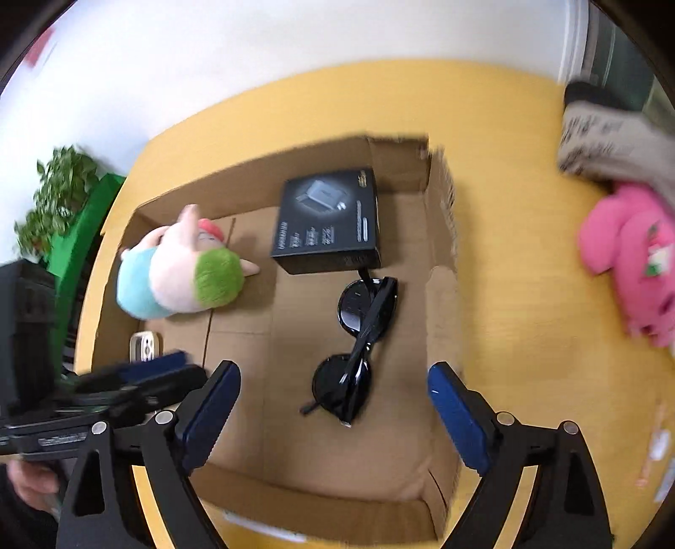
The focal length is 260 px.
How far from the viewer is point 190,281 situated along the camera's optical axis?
23.5 centimetres

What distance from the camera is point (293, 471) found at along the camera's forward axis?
21.8 centimetres

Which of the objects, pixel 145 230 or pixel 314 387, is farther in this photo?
pixel 145 230

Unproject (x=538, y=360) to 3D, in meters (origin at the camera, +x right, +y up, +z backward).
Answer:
(0.194, -0.072, -0.186)

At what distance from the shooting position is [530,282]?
0.21 metres

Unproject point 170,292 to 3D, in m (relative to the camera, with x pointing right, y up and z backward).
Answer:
(-0.178, -0.007, -0.237)

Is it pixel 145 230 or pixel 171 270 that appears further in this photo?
pixel 145 230

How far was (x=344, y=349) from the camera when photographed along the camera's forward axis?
248mm

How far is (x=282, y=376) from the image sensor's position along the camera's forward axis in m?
0.26

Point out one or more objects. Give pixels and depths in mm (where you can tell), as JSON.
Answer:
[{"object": "yellow table", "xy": [527, 338], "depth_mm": 197}, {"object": "folded printed cloth", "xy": [608, 144]}, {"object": "green plant", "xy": [59, 190]}, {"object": "open cardboard box", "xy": [439, 237]}, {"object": "pastel plush toy", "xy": [182, 270], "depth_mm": 231}, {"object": "pink plush", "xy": [633, 258]}]

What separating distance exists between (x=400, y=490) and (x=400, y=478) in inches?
0.56

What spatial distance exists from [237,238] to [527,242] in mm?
358

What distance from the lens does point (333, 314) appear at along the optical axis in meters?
0.26

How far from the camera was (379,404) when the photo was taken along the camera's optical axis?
0.22 metres

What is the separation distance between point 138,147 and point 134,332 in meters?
0.85

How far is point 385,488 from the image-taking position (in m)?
0.19

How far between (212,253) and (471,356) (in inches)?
10.73
